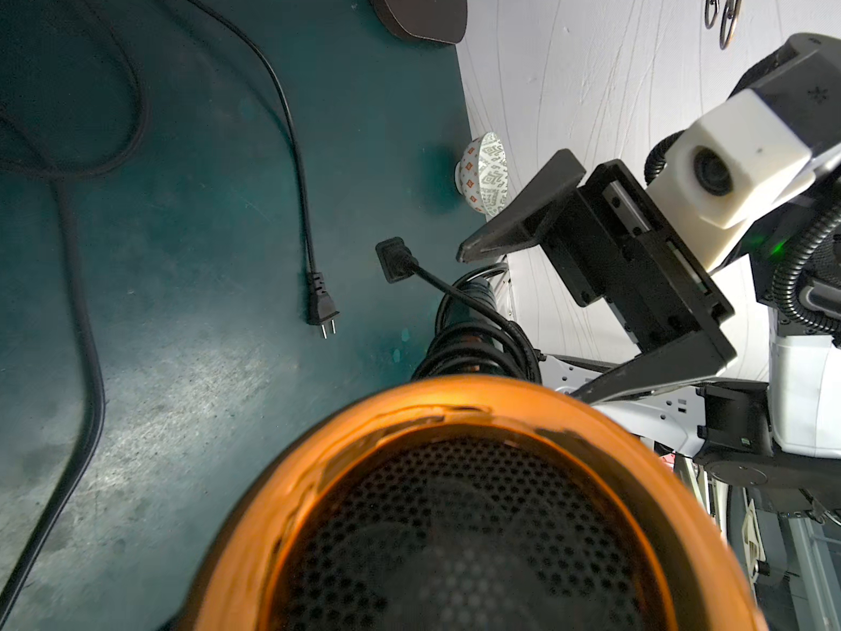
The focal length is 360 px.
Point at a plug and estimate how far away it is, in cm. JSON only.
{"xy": [322, 311], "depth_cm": 33.3}
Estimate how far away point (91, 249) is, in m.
0.20
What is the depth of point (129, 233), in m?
0.21
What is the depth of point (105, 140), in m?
0.20
